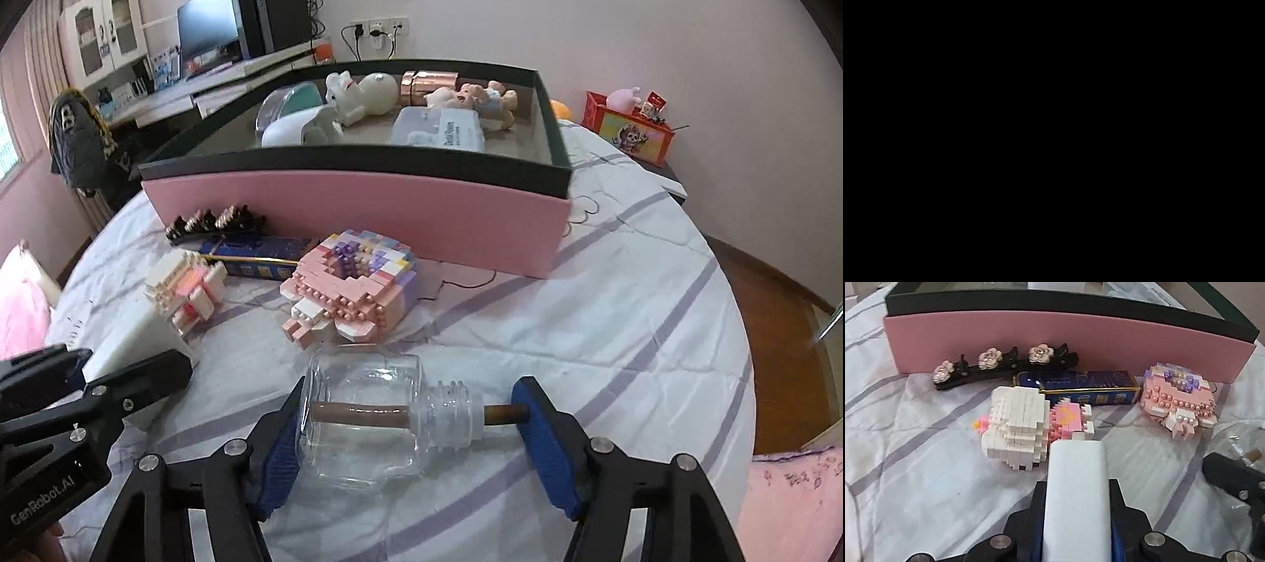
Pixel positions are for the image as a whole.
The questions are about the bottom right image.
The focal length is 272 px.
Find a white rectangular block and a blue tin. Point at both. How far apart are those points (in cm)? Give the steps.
White rectangular block: pixel (1076, 482), depth ≈ 9.7 cm
Blue tin: pixel (1093, 387), depth ≈ 16.4 cm
Offset across the image ≈ 4.4 cm
Depth offset = 16.4 - 9.7 = 6.7 cm
Straight-line distance = √(offset across the image² + depth offset²) = √(4.4² + 6.7²) = 8.0 cm
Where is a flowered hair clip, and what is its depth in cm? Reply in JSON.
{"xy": [1005, 363], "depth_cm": 15.7}
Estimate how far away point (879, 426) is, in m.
0.128
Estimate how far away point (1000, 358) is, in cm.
15.4
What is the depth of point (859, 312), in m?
0.199
